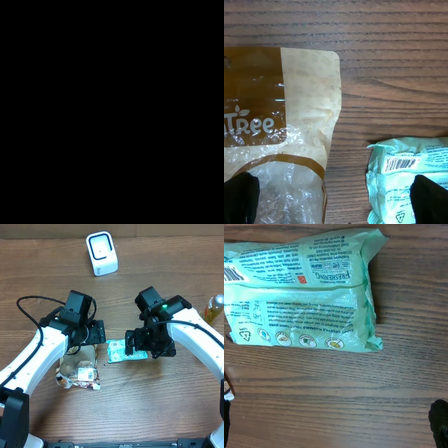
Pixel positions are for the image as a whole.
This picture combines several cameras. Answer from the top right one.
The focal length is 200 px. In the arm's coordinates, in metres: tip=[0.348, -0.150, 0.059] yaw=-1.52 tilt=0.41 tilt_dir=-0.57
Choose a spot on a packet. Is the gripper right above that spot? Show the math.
Packet: at (443, 168)
Spot straight below the gripper: (313, 151)
Error right in the picture ~ 0.108 m
Error up in the picture ~ -0.022 m
Picture right, in the arm's axes = (cos(yaw), sin(yaw)) = (cos(-1.52), sin(-1.52)) = (0.051, -0.999)
Picture up, in the arm's axes = (-sin(yaw), cos(yaw)) = (0.999, 0.051)
Move = error right * picture right + error up * picture up = 0.108 * (0.051, -0.999) + (-0.022) * (0.999, 0.051) = (-0.016, -0.109) m
Goal = tip + move = (0.348, -0.150) + (-0.016, -0.109) = (0.332, -0.259) m
Distance to move = sqrt((-0.016)**2 + (-0.109)**2) = 0.110 m
Lined up (within 0.02 m)? 0.110 >= 0.02, so no
